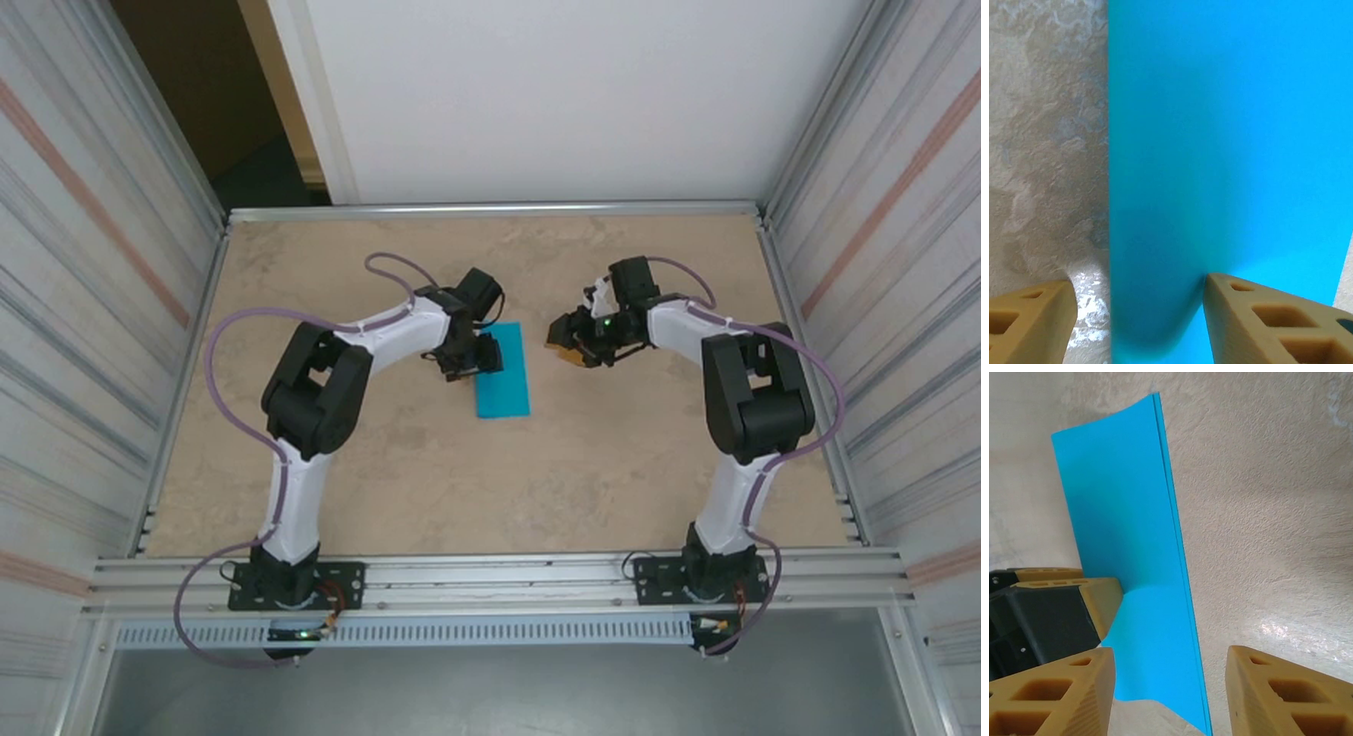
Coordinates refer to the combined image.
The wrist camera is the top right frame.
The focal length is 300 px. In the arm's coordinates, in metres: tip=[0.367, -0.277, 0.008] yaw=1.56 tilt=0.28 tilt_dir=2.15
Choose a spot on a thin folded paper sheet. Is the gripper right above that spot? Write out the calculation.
Thin folded paper sheet: pixel (1232, 152)
Going straight down, the gripper lands at: (1133, 288)
Gap right in the image ≈ 0.029 m
Gap up in the image ≈ 0.043 m
Image right, in the arm's axes = (cos(yaw), sin(yaw)) = (cos(1.56), sin(1.56)) = (0.011, 1.000)
Image up, in the arm's axes = (-sin(yaw), cos(yaw)) = (-1.000, 0.011)
Move = gap right × image right + gap up × image up = 0.029 × (0.011, 1.000) + 0.043 × (-1.000, 0.011) = (-0.043, 0.029) m
New position = tip + move = (0.367, -0.277) + (-0.043, 0.029) = (0.324, -0.248) m
Length of the move = √((-0.043)² + 0.029²) = 0.052 m
Lined up (within 0.02 m)? 0.052 ≥ 0.02, so no
